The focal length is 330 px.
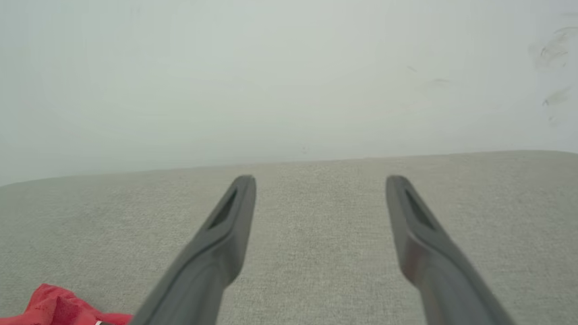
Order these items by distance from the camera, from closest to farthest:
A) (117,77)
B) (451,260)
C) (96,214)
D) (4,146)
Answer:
(451,260), (96,214), (117,77), (4,146)

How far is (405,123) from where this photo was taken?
63.0 cm

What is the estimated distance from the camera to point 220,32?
0.624 metres

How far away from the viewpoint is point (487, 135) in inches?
23.85

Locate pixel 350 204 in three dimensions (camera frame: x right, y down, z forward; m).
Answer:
(0.075, 0.051, 0.394)

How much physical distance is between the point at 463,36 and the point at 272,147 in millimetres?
417

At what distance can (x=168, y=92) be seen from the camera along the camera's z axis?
2.288 feet

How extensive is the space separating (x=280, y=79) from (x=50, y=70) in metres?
0.498

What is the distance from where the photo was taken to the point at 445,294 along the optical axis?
0.067 meters

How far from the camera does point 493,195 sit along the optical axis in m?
0.370

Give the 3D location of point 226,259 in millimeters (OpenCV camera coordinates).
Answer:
(-15, 24, 83)

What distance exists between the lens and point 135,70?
0.691 meters

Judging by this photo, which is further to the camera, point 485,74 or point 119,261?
point 485,74

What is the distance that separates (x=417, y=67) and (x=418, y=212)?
0.563 meters

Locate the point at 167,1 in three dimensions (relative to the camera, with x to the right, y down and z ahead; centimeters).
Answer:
(-22.0, -29.5, 61.8)

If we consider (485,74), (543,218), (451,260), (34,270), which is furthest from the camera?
(485,74)

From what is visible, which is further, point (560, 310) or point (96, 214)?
point (96, 214)

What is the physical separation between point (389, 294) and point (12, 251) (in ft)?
1.503

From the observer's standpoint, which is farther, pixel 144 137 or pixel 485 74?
pixel 144 137

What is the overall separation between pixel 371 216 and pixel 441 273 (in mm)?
306

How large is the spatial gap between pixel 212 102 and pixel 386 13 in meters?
0.373

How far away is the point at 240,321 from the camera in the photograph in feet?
0.904

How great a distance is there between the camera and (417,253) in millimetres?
78
